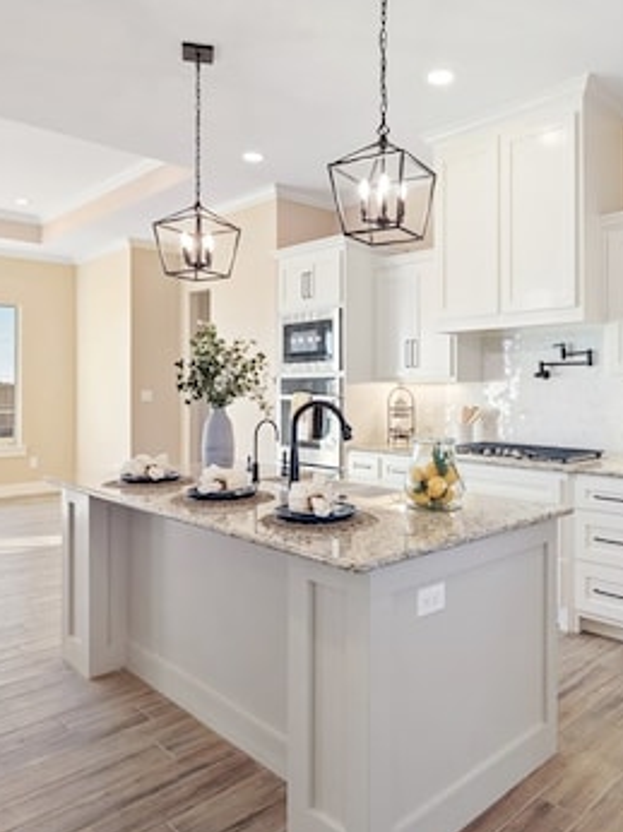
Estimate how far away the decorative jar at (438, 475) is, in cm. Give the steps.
Edges: (434, 440), (434, 510)
Actual span: about 25.0 cm
Span in pixels = 510 - 440 = 70 px
Focal length: about 670 px
Depth = focal length * actual span / span in pixels = 670 * 25.0 / 70 = 239.3 cm
